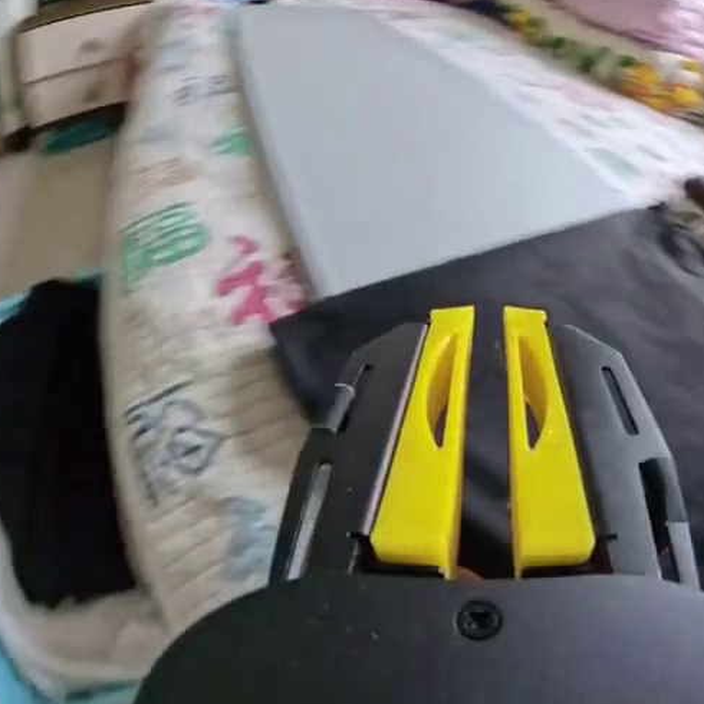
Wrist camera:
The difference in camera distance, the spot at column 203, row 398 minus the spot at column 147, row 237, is -104mm.
